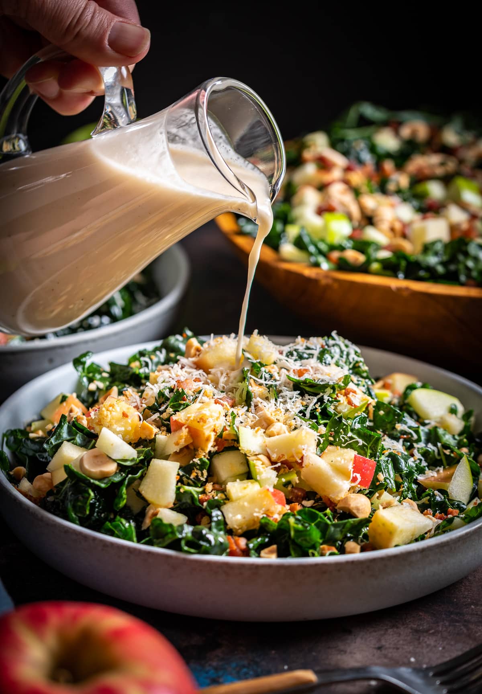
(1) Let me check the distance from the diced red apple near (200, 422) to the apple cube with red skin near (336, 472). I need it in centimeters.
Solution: ~6.3 cm.
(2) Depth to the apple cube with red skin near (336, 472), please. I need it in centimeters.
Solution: ~46.0 cm.
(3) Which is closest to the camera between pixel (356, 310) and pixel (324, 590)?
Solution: Pixel (324, 590).
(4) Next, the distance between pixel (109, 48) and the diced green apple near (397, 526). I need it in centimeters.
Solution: ~25.0 cm.
